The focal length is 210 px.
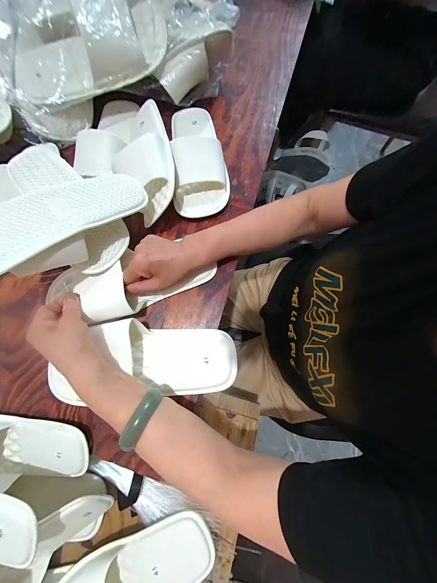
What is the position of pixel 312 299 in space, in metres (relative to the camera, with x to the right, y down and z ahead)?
(0.126, 0.011, 0.278)

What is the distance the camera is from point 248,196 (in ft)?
1.250

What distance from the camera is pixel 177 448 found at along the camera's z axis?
21.8 cm

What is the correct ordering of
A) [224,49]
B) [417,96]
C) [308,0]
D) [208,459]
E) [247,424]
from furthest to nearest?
1. [417,96]
2. [308,0]
3. [224,49]
4. [247,424]
5. [208,459]

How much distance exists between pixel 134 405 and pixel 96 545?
0.264 meters

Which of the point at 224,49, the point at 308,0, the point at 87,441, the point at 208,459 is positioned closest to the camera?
the point at 208,459

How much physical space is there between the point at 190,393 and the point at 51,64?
22.84 inches

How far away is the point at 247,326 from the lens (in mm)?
539

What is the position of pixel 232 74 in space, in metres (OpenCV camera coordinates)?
(0.029, -0.457, 0.439)

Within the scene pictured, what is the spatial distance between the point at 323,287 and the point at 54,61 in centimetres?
55.9

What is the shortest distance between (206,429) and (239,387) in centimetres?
23.1

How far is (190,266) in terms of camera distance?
0.306 m

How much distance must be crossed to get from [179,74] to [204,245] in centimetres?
33.0

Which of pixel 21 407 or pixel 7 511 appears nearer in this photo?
pixel 7 511

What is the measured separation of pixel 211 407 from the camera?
0.352 m

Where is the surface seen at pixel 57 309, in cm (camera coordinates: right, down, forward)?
(-22.1, 2.4, 28.5)

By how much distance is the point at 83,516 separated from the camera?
28.1cm

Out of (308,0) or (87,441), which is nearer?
(87,441)

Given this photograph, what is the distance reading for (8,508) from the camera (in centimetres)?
23.1

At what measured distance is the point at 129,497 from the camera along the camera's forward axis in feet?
0.996

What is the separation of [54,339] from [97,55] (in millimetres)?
443

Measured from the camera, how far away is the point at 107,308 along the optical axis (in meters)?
0.295

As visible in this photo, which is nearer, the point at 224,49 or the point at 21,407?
the point at 21,407
